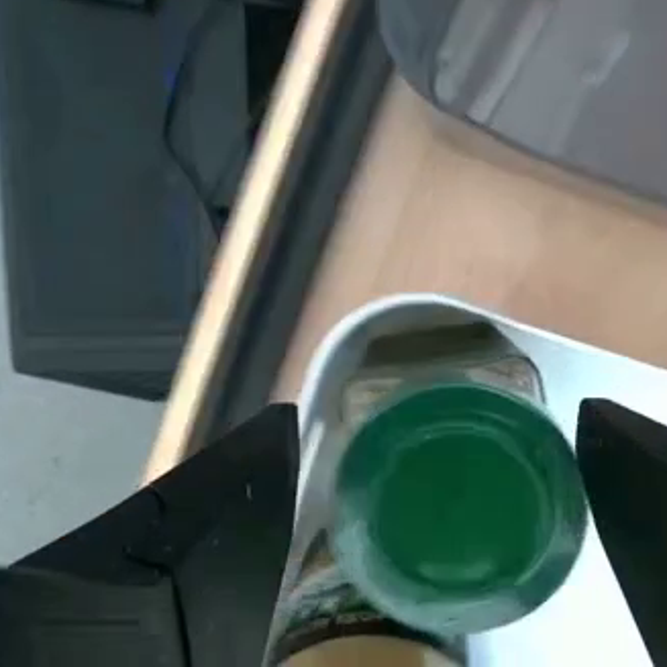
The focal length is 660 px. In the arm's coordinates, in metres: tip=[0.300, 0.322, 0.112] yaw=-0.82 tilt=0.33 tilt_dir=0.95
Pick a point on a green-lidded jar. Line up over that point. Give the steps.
Green-lidded jar: at (459, 494)
Where the gripper would land: (433, 421)
Gap right in the image: about 0.005 m
Gap up in the image: about -0.011 m
Image right, in the arm's axes = (cos(yaw), sin(yaw)) = (cos(-0.82), sin(-0.82)) = (0.682, -0.731)
Image up, in the arm's axes = (-sin(yaw), cos(yaw)) = (0.731, 0.682)
Move = gap right * image right + gap up * image up = 0.005 * (0.682, -0.731) + (-0.011) * (0.731, 0.682) = (-0.005, -0.011) m
Goal = tip + move = (0.300, 0.322) + (-0.005, -0.011) = (0.295, 0.311) m
Distance to move = sqrt((-0.005)^2 + (-0.011)^2) = 0.012 m
Lined up before the move (within 0.02 m)? 0.012 < 0.02, so yes
